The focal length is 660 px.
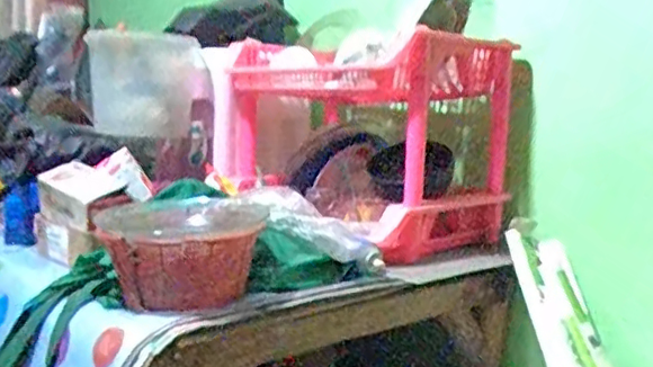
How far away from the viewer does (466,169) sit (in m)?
1.24

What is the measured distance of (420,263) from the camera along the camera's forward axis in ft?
3.36

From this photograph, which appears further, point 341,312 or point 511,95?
point 511,95

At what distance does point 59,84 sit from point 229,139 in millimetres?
949

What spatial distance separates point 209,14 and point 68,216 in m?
0.47

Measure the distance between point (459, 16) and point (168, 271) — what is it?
62.3 centimetres

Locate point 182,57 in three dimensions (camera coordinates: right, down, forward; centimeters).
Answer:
(-26.5, -23.1, 121.6)

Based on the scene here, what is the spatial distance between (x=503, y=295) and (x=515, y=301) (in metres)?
0.04

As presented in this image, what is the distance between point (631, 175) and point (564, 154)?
4.17 inches

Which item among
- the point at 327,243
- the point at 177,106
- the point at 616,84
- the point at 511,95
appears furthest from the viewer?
the point at 177,106

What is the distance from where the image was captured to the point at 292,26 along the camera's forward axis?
1442 mm

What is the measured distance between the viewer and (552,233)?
111.5cm

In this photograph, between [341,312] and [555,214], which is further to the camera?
[555,214]

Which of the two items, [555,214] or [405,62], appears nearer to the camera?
[405,62]

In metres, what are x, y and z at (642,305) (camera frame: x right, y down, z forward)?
(0.501, 0.194, 1.048)

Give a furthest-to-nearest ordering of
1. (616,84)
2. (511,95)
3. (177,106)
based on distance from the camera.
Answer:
1. (177,106)
2. (511,95)
3. (616,84)

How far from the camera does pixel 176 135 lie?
4.404 feet

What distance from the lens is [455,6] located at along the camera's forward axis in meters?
1.03

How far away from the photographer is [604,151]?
1.06m

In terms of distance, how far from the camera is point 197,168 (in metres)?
1.36

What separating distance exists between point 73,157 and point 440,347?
700 mm

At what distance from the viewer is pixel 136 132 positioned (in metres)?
1.28

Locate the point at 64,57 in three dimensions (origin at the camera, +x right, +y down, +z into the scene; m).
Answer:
(-0.827, -0.396, 2.084)
